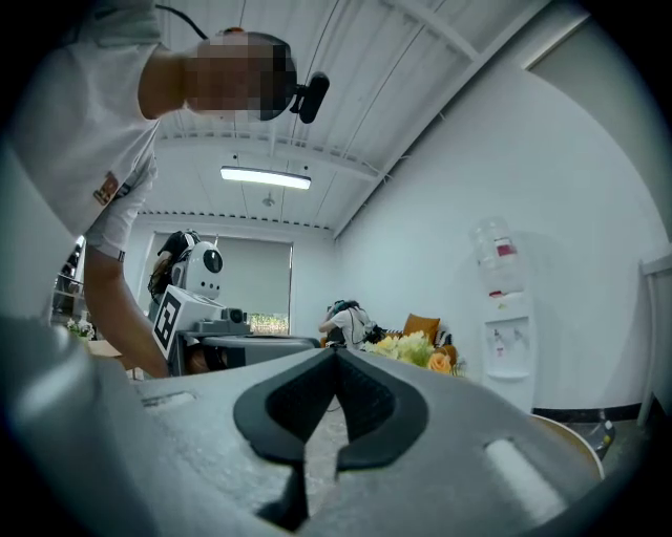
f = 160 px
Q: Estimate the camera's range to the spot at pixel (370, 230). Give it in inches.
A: 102.1 in.
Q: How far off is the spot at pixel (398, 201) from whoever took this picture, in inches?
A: Estimated at 78.2 in.
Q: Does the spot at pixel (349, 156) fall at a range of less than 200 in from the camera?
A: Yes
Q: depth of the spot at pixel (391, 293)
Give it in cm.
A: Roughly 198.5 cm from the viewpoint.
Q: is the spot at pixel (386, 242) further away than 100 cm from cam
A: Yes
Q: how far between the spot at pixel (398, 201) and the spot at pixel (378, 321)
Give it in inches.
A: It comes to 66.3 in.
